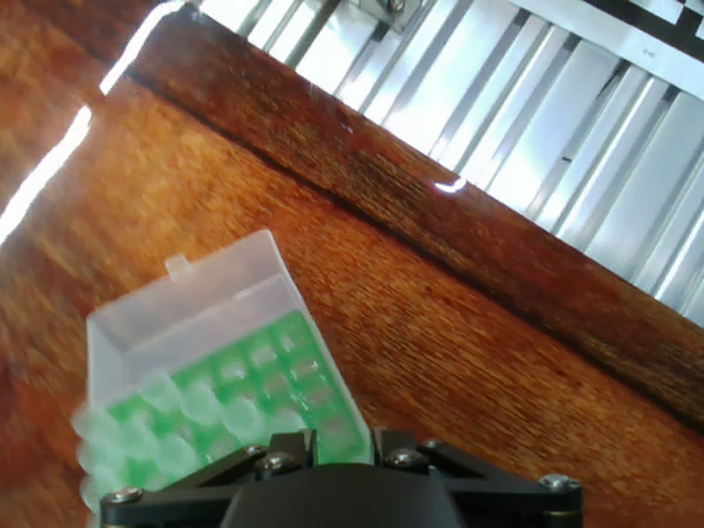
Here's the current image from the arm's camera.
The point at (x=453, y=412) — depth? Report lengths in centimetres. 44.7
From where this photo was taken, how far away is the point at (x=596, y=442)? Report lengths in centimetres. 44.9
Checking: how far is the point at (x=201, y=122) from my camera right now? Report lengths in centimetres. 46.1
